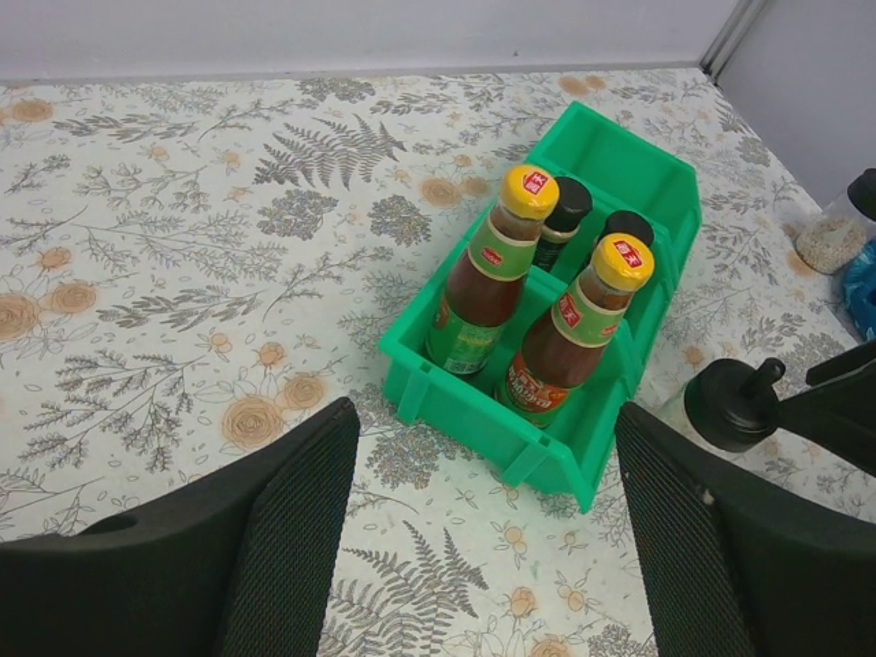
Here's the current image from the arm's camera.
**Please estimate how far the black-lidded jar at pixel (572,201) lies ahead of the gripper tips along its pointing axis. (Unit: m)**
0.298 m

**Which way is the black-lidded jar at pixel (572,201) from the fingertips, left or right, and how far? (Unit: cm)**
right: 6.2 cm

